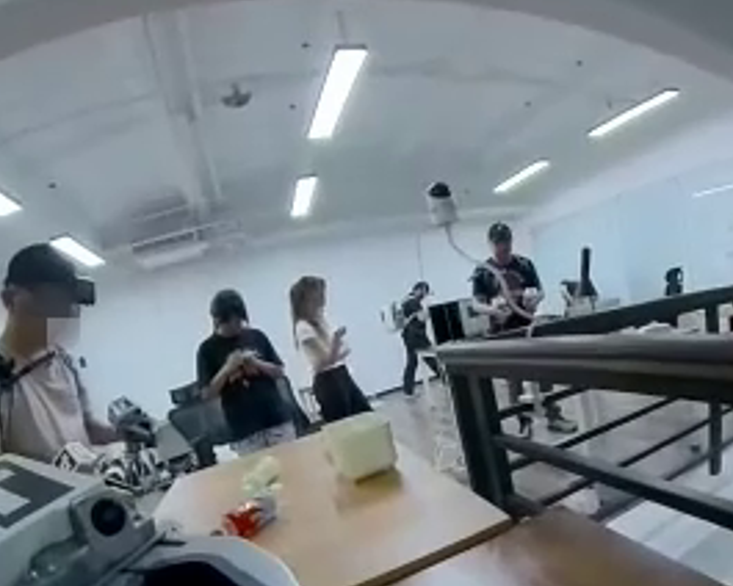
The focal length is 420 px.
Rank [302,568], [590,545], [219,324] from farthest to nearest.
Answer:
[219,324] > [302,568] > [590,545]

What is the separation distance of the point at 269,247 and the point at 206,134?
1.82 m

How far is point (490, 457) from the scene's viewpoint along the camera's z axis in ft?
3.12

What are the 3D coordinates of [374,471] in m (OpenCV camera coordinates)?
(0.007, 0.415, 0.941)

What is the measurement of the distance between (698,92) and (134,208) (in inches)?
243.02

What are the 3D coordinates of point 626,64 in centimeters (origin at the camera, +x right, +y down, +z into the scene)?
(220.7, -230.5, 347.7)

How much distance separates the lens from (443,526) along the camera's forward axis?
0.61 meters

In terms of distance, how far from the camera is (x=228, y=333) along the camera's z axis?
2.52m

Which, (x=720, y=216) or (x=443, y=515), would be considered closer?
(x=443, y=515)

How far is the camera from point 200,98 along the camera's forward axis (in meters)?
3.62

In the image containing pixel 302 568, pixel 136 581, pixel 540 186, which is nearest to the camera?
pixel 136 581

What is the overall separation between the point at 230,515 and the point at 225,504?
290 millimetres

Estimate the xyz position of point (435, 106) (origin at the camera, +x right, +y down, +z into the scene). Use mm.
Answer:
(608, -1868, 4257)

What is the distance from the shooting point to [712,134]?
3627 mm

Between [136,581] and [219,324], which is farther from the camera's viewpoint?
[219,324]

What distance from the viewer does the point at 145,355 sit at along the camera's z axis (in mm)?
5349

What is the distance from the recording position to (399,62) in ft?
11.61

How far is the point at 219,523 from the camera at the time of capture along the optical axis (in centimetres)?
91.4

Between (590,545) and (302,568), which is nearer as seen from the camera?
(590,545)

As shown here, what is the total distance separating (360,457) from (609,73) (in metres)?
4.36

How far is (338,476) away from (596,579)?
747 mm

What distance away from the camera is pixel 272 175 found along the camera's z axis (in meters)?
5.24

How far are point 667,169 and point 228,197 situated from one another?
5066 millimetres
